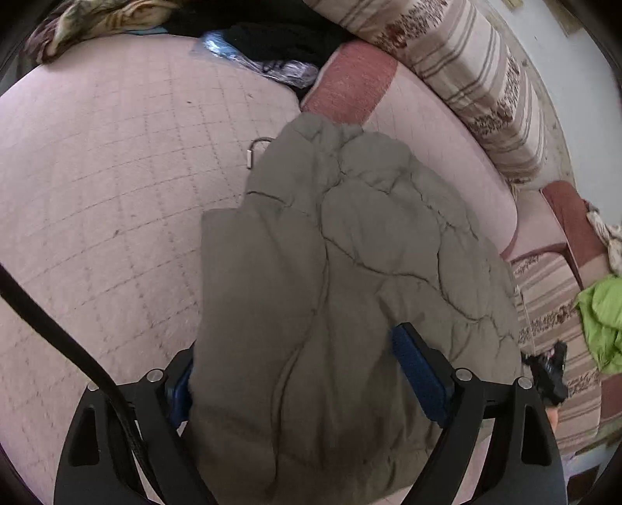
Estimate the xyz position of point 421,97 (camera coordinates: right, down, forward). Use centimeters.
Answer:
(21.9, -31.9, 35.2)

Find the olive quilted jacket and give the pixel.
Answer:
(349,272)

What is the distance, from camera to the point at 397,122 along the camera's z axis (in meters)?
0.368

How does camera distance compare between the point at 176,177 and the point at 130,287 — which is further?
the point at 176,177

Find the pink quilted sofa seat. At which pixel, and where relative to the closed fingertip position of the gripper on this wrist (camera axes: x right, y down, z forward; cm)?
[117, 194], offset (-15.1, -8.7, 0.7)

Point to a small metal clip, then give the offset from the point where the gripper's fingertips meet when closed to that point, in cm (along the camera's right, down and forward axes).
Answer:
(249,159), offset (-6.5, -14.4, 10.7)

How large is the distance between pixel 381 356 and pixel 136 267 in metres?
0.163

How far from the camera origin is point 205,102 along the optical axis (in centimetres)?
22.9

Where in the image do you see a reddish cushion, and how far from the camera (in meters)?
(349, 82), 0.339 meters

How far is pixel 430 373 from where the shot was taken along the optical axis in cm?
7.2

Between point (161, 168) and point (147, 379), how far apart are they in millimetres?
180

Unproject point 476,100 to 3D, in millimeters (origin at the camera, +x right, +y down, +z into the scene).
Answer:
(362, -348, 335)

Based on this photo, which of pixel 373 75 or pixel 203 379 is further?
pixel 373 75

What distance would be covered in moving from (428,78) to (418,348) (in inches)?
20.53

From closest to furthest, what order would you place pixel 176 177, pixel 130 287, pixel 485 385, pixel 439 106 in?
1. pixel 485 385
2. pixel 130 287
3. pixel 176 177
4. pixel 439 106

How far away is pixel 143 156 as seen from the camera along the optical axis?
0.162 metres

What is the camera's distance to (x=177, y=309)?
138mm

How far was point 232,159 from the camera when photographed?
224 mm

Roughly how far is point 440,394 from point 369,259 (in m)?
0.100

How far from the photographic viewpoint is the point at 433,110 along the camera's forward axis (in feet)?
1.203

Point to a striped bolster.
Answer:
(466, 77)

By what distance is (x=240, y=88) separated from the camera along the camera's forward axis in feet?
0.903
